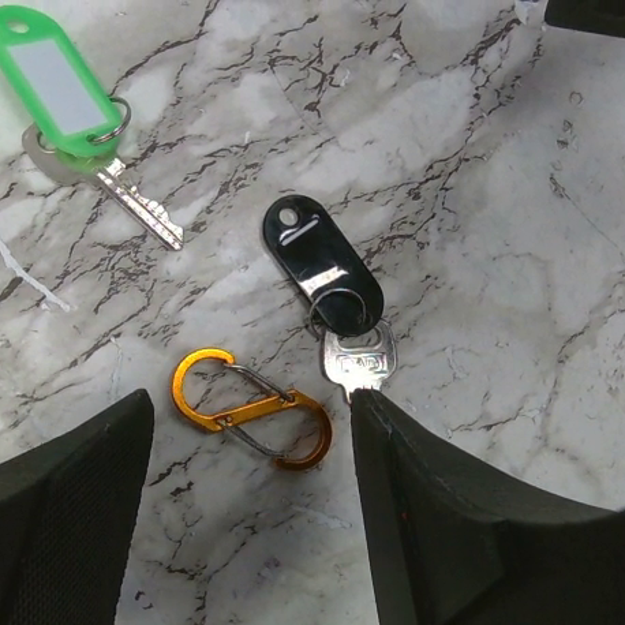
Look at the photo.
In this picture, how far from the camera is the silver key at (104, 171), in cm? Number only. 15.2
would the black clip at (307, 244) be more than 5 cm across No.
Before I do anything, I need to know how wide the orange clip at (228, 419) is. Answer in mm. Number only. 19
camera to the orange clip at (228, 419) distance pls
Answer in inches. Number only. 6.1
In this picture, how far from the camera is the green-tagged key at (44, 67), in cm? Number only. 14.6
